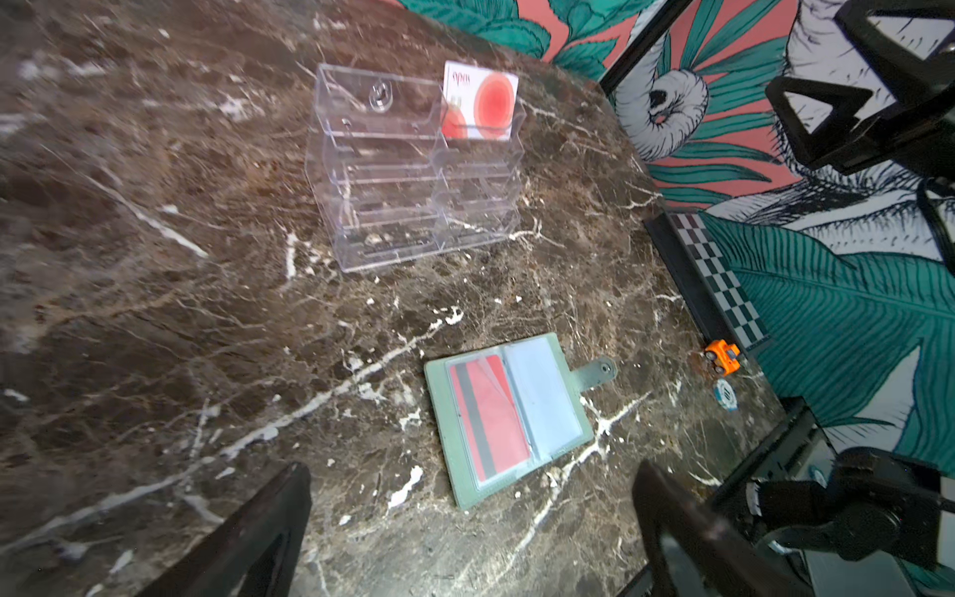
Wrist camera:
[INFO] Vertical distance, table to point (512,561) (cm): 0.0
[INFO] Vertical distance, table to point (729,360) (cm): 2.4
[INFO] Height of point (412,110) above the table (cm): 8.1
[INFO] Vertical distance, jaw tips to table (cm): 16.7
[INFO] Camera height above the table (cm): 26.2
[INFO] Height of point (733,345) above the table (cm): 3.5
